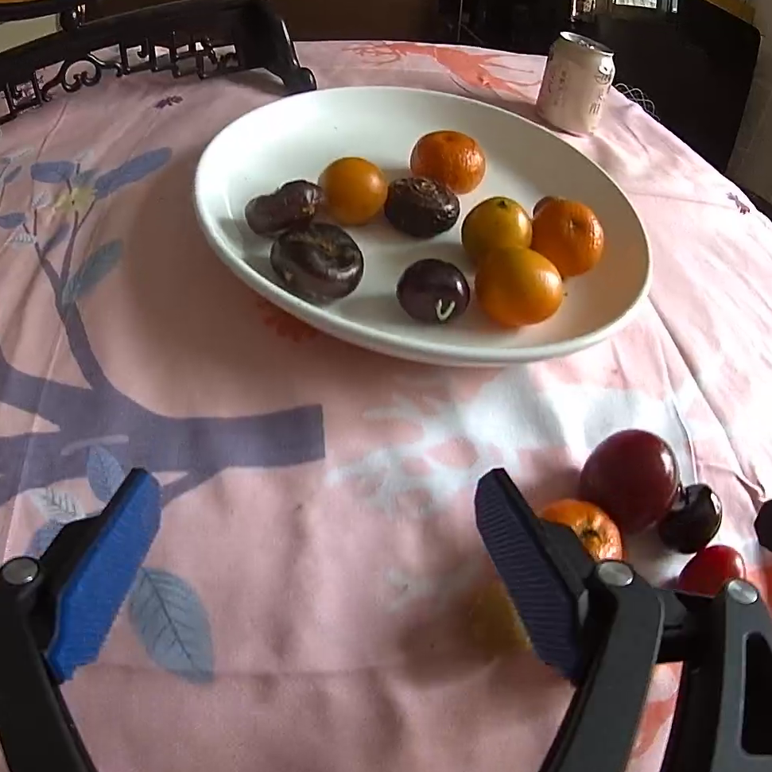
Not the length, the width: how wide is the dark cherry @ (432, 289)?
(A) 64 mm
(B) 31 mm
B
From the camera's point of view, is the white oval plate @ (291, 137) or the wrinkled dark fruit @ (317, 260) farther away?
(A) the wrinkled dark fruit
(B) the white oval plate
B
